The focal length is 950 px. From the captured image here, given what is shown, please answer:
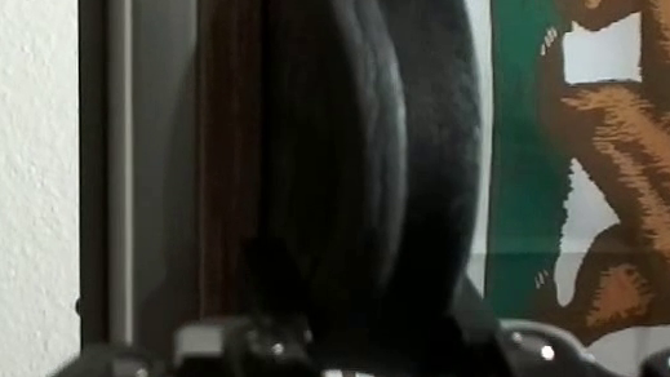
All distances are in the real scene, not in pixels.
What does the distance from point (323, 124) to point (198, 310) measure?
1.78 inches

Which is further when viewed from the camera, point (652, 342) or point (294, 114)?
point (652, 342)

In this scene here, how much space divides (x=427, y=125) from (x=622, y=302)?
843 millimetres

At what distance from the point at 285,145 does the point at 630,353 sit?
84.0 centimetres

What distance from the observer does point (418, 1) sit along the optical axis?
0.514ft

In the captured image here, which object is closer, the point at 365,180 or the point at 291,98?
the point at 365,180

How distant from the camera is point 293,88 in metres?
0.170

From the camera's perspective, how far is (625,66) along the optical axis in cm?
94.9

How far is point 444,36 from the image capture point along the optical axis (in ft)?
0.510

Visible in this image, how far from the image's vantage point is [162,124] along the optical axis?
17.6cm

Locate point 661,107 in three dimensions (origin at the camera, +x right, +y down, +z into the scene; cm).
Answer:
(30.0, -7.6, 96.1)

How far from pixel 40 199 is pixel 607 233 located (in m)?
0.525

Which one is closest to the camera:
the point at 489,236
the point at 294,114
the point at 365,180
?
the point at 365,180

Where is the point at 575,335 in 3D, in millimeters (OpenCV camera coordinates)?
(217, 136, 928)

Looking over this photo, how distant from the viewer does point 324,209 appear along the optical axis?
6.14 inches

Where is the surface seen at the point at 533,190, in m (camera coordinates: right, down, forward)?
(0.177, 0.002, 0.914)

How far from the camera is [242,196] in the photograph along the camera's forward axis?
179mm

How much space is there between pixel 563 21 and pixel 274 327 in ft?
2.767

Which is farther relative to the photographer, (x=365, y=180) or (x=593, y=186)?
(x=593, y=186)

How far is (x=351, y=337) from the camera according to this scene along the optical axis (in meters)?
0.153

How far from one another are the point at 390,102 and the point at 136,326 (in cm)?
6.7

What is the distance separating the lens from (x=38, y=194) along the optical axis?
0.811 m

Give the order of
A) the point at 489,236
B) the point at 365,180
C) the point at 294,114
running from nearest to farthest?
the point at 365,180 < the point at 294,114 < the point at 489,236
